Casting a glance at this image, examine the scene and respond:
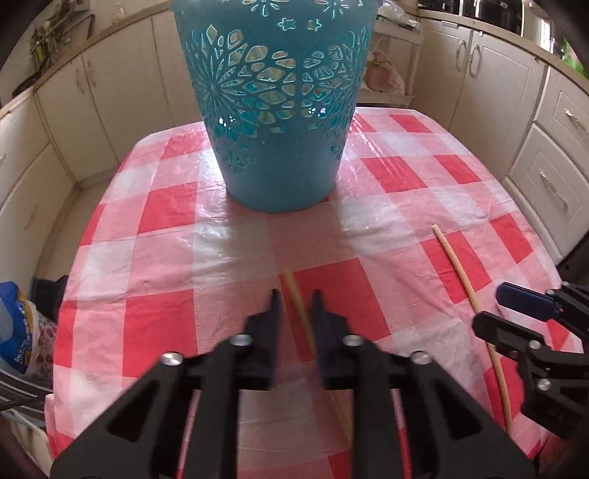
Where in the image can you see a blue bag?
(14, 331)

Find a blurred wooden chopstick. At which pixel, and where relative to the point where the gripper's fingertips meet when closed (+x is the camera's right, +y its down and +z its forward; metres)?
(298, 299), offset (0.004, 0.000, 0.000)

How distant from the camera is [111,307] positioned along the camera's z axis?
0.384 ft

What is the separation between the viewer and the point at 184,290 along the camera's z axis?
0.13 meters

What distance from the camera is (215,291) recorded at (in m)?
0.13

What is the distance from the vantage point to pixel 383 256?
149 mm

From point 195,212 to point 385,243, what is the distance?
15.0cm

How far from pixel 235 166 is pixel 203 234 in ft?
0.18

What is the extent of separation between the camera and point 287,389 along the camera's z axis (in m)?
0.10

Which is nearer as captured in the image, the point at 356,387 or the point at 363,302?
the point at 356,387

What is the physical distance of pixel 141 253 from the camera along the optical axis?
14.6 cm

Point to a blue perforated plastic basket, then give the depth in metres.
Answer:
(279, 107), 0.101 metres

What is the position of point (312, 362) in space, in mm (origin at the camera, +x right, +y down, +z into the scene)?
(11, 66, 108)

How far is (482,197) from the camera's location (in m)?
0.19

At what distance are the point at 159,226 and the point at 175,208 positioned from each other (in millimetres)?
22

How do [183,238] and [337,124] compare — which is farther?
[183,238]

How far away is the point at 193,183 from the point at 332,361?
0.19 meters

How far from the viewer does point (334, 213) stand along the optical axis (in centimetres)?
17.4

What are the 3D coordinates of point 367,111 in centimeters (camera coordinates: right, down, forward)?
(11.6, -20.0, 30.1)

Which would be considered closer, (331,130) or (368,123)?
(331,130)
